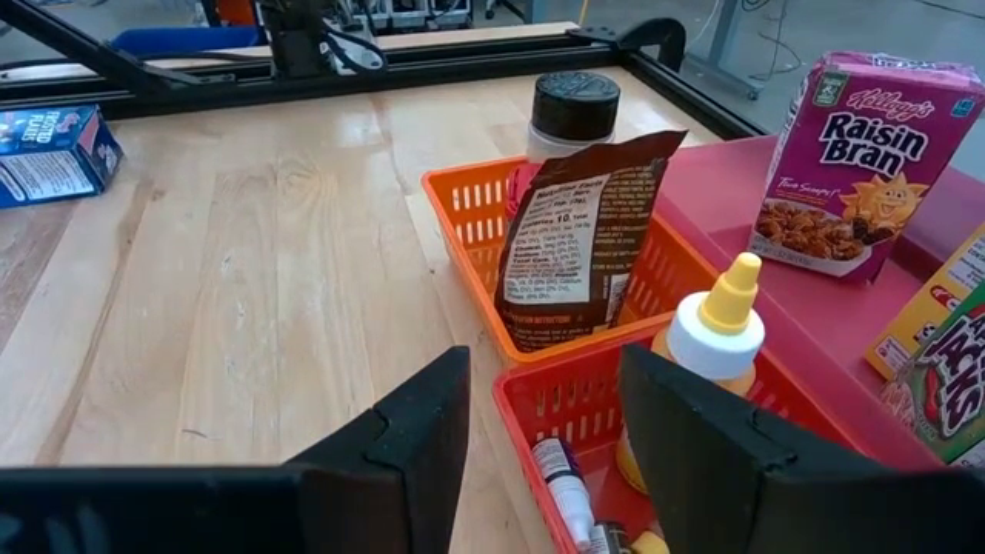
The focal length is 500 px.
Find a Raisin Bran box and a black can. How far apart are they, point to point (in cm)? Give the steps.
Raisin Bran box: at (847, 160), depth ≈ 27.1 cm
Black can: at (573, 108), depth ≈ 24.5 cm
Offset across the image ≈ 15.6 cm
Depth offset = 27.1 - 24.5 = 2.6 cm
Straight-line distance = √(offset across the image² + depth offset²) = √(15.6² + 2.6²) = 15.8 cm
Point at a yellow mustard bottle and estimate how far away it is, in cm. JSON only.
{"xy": [711, 330], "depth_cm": 15.3}
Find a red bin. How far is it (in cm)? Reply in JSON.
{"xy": [593, 407], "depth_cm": 21.6}
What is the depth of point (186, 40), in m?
1.942
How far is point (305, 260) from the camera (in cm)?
32.5
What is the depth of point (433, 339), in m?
0.277
